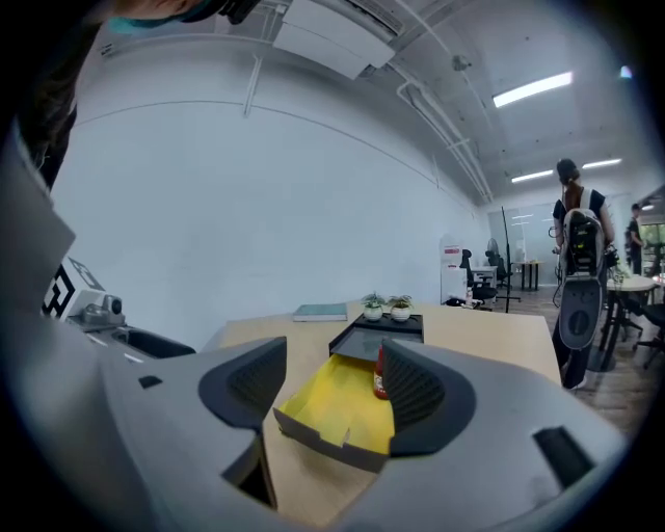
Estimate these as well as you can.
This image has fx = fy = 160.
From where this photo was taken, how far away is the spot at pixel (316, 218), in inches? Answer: 39.4 inches
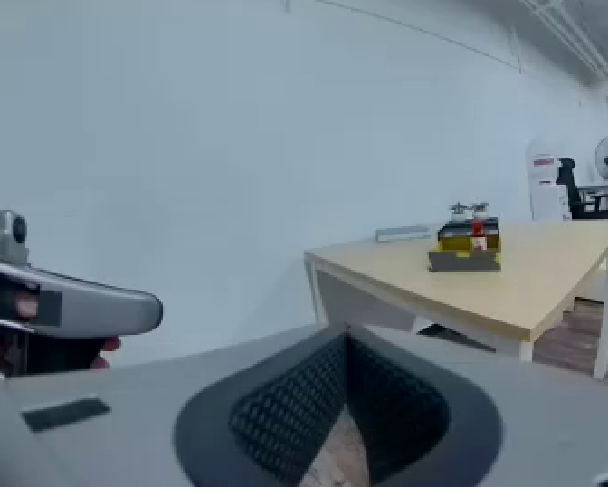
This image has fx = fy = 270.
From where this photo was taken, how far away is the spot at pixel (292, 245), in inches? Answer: 51.8 inches
